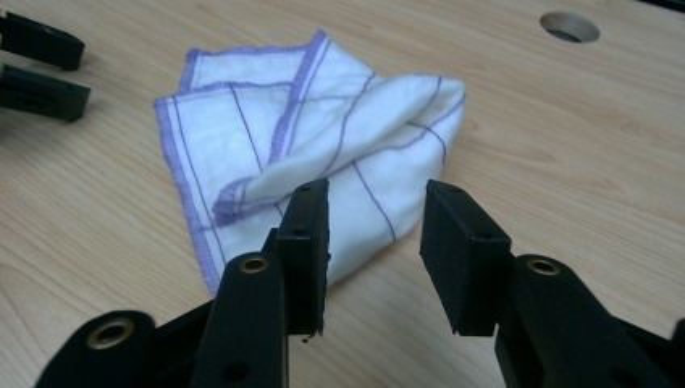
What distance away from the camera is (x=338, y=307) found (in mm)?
160

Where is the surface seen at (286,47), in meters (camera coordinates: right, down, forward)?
(-0.042, -0.111, 0.266)

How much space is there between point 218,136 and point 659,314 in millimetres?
234

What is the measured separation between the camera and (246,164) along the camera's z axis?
0.179m

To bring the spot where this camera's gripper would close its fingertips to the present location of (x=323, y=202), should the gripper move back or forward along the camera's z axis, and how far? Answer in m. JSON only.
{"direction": "back", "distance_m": 0.020}

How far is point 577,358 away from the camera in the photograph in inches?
1.90

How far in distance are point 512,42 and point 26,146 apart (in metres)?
0.352

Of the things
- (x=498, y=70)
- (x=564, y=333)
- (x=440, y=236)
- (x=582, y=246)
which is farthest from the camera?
(x=498, y=70)

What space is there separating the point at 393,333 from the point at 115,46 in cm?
28.7

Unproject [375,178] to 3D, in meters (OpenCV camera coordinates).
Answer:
(0.016, -0.007, 0.172)

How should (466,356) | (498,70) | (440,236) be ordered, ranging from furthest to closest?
(498,70) > (466,356) > (440,236)

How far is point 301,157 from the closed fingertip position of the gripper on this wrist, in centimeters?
5.8

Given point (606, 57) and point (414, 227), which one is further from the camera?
point (606, 57)

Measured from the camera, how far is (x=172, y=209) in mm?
187

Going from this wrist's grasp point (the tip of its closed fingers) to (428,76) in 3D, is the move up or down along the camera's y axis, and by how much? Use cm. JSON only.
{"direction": "up", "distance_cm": 6.4}

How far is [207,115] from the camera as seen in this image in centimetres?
20.0

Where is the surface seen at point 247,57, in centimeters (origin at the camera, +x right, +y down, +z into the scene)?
(-6.9, -9.9, 25.6)

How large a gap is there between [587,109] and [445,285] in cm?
23.1

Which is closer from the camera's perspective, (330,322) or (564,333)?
(564,333)

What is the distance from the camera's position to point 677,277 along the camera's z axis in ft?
0.573

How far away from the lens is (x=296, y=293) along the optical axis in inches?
3.01

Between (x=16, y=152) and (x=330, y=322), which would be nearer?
(x=330, y=322)

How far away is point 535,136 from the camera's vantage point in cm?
22.7

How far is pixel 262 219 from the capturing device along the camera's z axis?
16.6cm

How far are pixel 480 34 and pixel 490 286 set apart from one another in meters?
0.278

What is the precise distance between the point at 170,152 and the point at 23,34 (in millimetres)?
140

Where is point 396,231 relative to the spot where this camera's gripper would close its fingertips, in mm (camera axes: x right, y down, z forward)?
(18, 12, 60)
